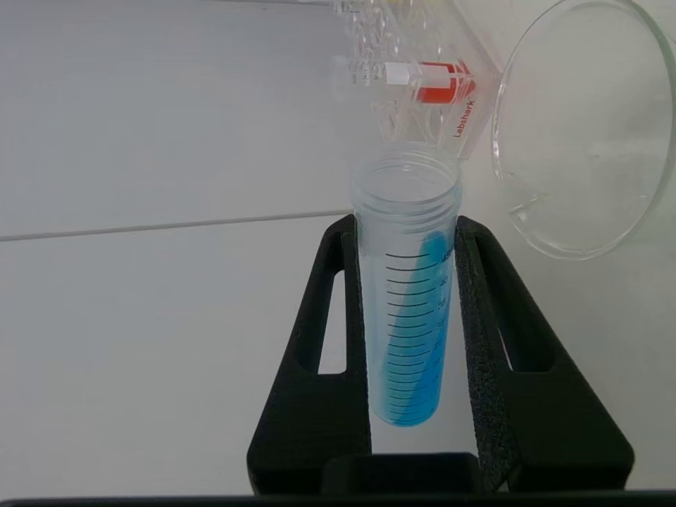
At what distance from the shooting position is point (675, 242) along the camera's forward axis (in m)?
0.22

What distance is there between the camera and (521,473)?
6.4 cm

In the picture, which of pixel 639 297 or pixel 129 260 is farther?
pixel 129 260

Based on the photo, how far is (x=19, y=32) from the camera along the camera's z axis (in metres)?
0.55

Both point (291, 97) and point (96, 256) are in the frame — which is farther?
point (291, 97)

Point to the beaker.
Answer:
(586, 127)

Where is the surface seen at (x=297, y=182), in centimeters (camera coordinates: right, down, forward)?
(-4.1, -7.4, 47.7)

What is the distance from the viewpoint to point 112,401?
336 mm

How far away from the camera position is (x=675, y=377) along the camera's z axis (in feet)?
0.75

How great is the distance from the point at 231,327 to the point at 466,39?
298mm

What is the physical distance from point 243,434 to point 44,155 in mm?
329

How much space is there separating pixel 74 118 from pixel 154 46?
0.15m

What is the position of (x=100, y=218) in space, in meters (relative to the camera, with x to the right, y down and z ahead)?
(-0.210, -0.031, 0.420)

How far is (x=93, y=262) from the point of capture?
39.5 cm

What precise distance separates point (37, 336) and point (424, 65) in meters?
0.35

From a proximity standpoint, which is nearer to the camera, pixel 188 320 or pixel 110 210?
pixel 188 320

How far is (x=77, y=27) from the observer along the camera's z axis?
1.871 ft

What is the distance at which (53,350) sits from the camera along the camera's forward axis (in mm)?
351
